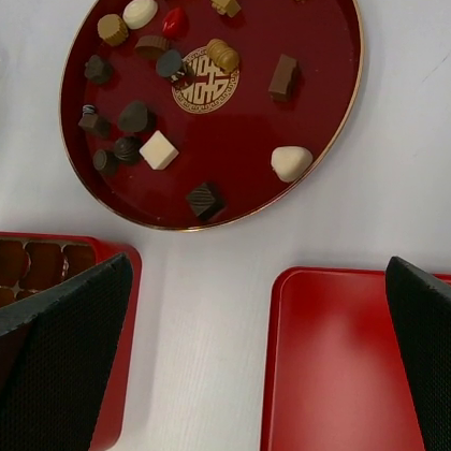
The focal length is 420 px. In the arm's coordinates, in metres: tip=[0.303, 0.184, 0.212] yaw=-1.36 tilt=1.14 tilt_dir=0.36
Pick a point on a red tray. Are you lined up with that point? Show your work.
Red tray: pixel (338, 406)
Spot straight below the gripper: (338, 294)
Offset right in the image ≈ -0.003 m
Offset up in the image ≈ -0.083 m
Image right, in the arm's axes = (cos(yaw), sin(yaw)) = (cos(-1.36), sin(-1.36)) = (0.209, -0.978)
Image up, in the arm's axes = (-sin(yaw), cos(yaw)) = (0.978, 0.209)
Move = offset right × image right + offset up × image up = -0.003 × (0.209, -0.978) + (-0.083) × (0.978, 0.209) = (-0.082, -0.014) m
Goal = tip + move = (0.303, 0.184) + (-0.082, -0.014) = (0.221, 0.170) m
Distance to move = √((-0.082)² + (-0.014)²) = 0.083 m
Lined up (within 0.02 m)? 0.083 ≥ 0.02, so no
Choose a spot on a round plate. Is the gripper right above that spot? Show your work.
Round plate: pixel (226, 137)
Spot straight below the gripper: (338, 294)
Offset right in the image ≈ -0.095 m
Offset up in the image ≈ 0.140 m
Image right, in the arm's axes = (cos(yaw), sin(yaw)) = (cos(-1.36), sin(-1.36)) = (0.209, -0.978)
Image up, in the arm's axes = (-sin(yaw), cos(yaw)) = (0.978, 0.209)
Move = offset right × image right + offset up × image up = -0.095 × (0.209, -0.978) + 0.140 × (0.978, 0.209) = (0.117, 0.122) m
Goal = tip + move = (0.303, 0.184) + (0.117, 0.122) = (0.420, 0.306) m
Distance to move = √(0.117² + 0.122²) = 0.169 m
Lined up (within 0.02 m)? 0.169 ≥ 0.02, so no
